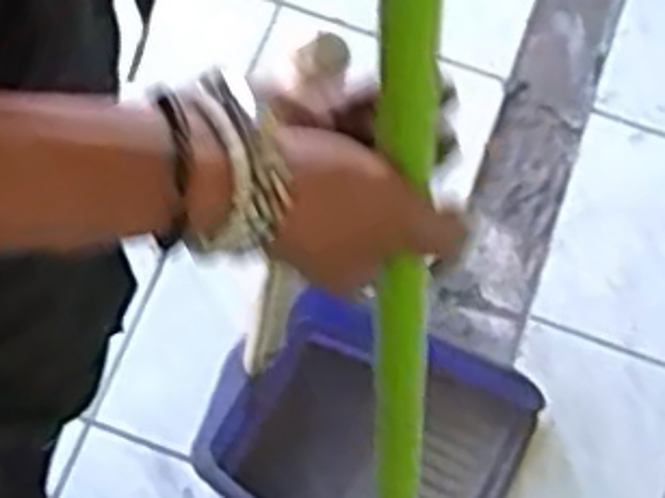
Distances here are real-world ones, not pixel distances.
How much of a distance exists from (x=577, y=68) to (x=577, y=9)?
86 millimetres

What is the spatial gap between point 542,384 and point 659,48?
1.703ft

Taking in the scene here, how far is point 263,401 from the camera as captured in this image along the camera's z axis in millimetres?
1248

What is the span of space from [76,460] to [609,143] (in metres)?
0.739

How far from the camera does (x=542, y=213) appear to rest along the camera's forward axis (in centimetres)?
147.6

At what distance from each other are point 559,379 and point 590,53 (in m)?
0.451

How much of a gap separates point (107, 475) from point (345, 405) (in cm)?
25.5

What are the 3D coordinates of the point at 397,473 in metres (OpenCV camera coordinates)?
(0.031, 0.107, 0.584)

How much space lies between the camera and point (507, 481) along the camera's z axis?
1.282 m

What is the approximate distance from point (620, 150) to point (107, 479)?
2.394 ft

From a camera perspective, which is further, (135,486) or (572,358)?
(572,358)

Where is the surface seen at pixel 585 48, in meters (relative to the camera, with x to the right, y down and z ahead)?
(0.313, -0.248, 1.560)

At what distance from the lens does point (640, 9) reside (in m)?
1.628

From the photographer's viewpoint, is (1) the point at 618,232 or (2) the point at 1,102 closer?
(2) the point at 1,102

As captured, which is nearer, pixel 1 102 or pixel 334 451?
pixel 1 102

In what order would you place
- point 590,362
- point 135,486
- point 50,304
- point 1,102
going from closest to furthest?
point 1,102, point 50,304, point 135,486, point 590,362

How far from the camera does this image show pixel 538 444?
1307 millimetres

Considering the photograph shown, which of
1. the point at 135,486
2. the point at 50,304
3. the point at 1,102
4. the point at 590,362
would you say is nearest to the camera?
the point at 1,102

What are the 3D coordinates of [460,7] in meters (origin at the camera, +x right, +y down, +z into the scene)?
(0.169, -0.322, 1.670)

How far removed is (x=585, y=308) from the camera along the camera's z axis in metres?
1.391

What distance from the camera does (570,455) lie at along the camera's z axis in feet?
4.281

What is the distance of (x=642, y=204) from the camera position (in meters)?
1.473

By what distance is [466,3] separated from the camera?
65.51 inches
